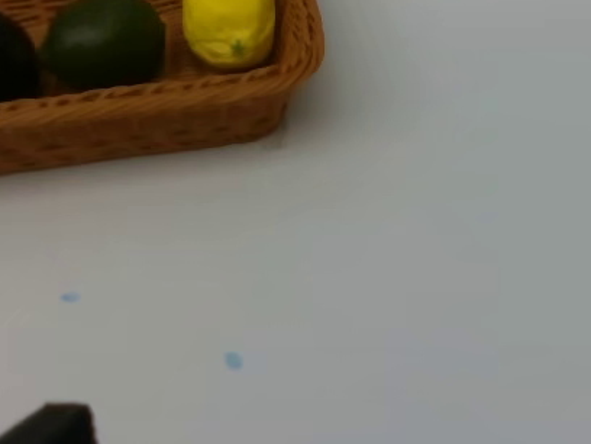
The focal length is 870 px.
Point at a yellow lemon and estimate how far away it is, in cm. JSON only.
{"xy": [229, 9], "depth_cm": 54.1}
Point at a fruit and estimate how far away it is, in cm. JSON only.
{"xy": [105, 41], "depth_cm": 52.2}
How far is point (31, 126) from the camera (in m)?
0.48
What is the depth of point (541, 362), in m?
0.44
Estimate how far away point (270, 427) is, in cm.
42.2
